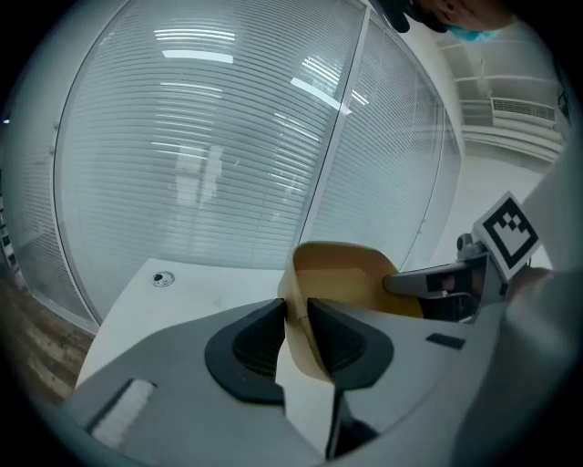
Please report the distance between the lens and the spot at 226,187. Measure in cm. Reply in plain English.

The depth is 37.2 cm.

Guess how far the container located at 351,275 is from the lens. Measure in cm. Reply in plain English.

17.0 cm, roughly.

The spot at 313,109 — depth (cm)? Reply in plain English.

It's 36.1 cm away.

